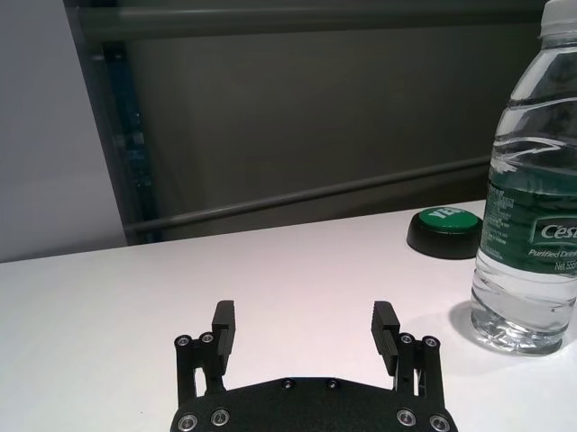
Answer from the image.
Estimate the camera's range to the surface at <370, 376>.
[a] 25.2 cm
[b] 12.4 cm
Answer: [a] 25.2 cm
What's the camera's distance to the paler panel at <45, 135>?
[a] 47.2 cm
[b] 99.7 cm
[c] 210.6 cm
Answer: [a] 47.2 cm
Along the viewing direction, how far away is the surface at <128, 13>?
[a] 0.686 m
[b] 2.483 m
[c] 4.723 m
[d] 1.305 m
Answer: [a] 0.686 m
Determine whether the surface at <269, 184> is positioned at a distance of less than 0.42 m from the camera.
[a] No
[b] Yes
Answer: [a] No
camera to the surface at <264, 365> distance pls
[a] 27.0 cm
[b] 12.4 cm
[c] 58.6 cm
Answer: [a] 27.0 cm
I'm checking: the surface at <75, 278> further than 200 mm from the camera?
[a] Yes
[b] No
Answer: [a] Yes
